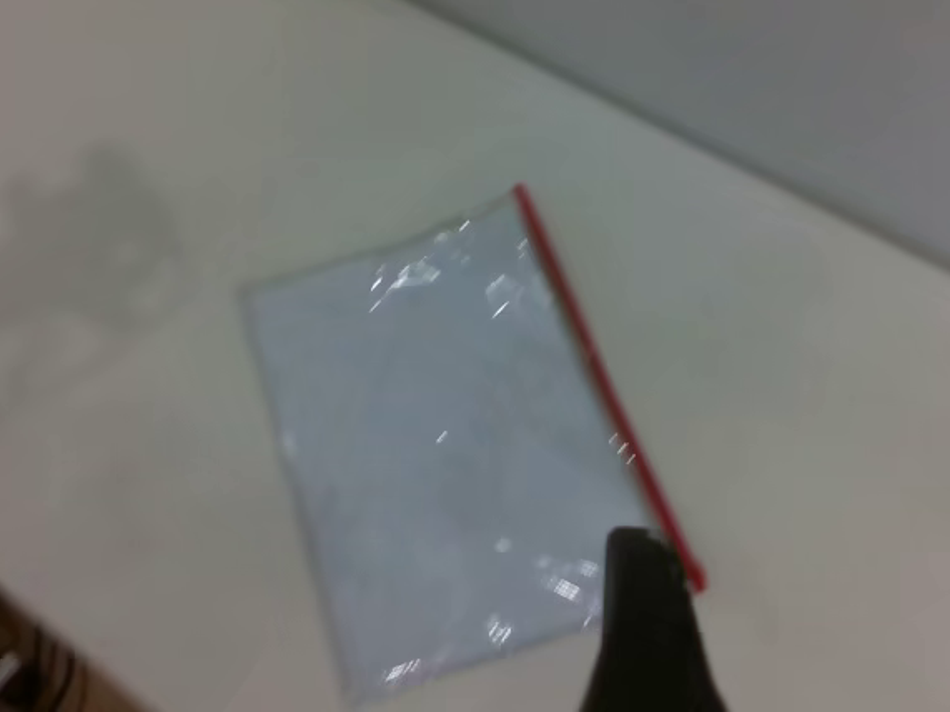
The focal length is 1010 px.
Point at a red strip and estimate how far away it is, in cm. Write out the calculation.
Pixel: (531, 217)
Opposite edges: (515, 189), (701, 590)
Span in the image = sqrt((701 - 515)^2 + (590 - 189)^2) = 442 px
True span: about 33.6 cm
Distance = focal length * true span / span in the image = 1010 * 33.6 / 442 = 76.8 cm
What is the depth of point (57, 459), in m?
0.70
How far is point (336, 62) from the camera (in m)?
0.88
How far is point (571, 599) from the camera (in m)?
0.64
